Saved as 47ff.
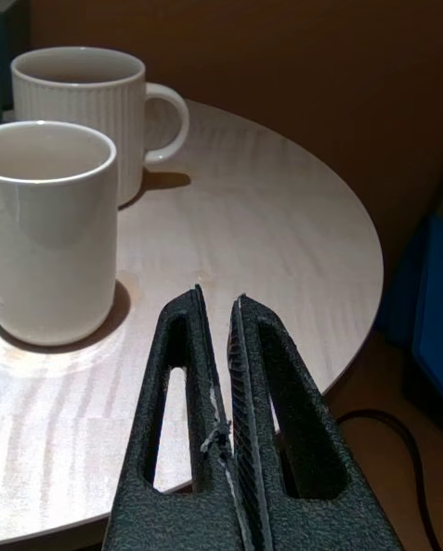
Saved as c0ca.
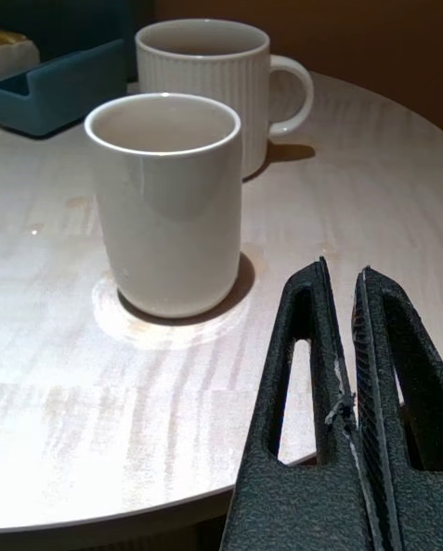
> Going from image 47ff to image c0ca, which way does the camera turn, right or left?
left
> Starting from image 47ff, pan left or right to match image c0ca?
left
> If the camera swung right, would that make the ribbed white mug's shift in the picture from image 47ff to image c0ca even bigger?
no
